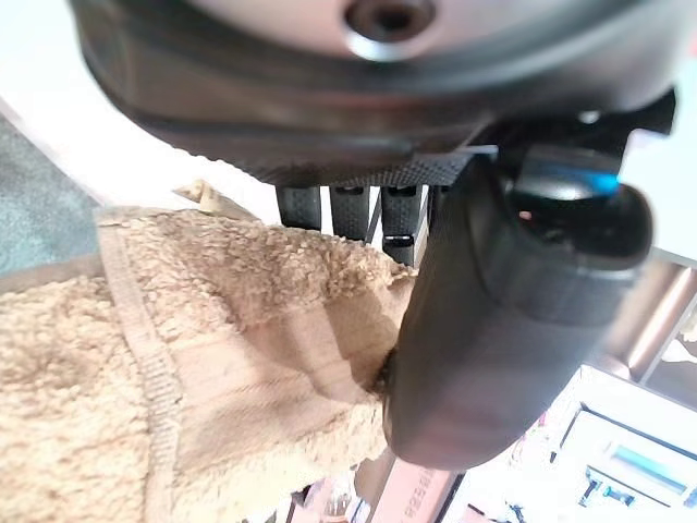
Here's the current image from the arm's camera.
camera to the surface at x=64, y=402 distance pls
about 87 mm
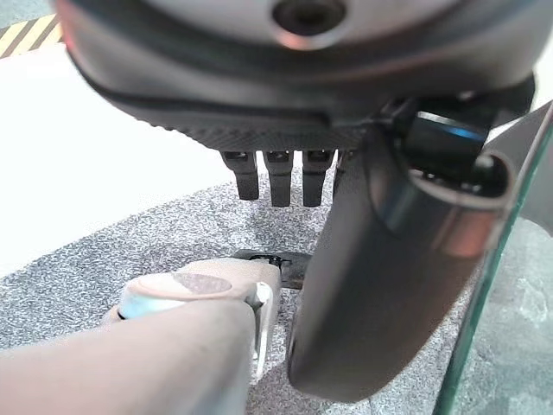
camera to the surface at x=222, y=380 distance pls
about 120 mm
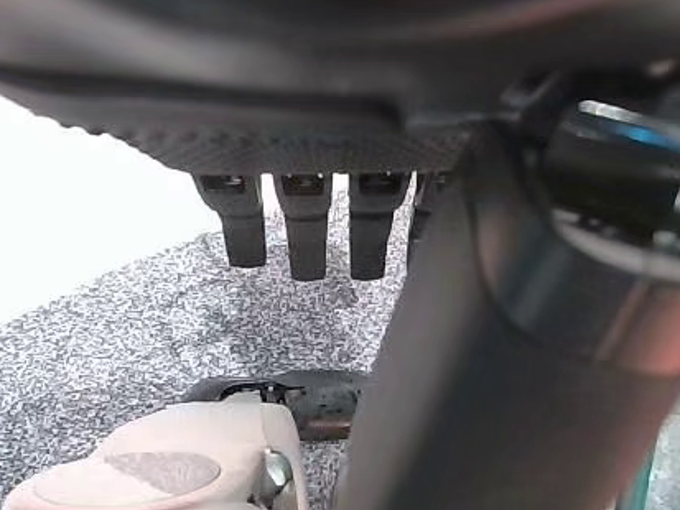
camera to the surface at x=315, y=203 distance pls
about 154 mm
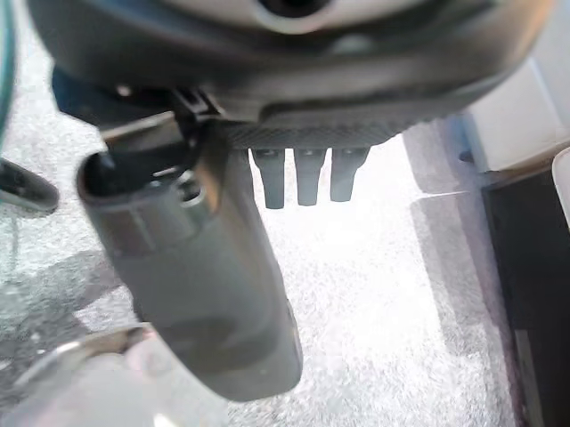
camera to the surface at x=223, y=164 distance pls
about 63 mm
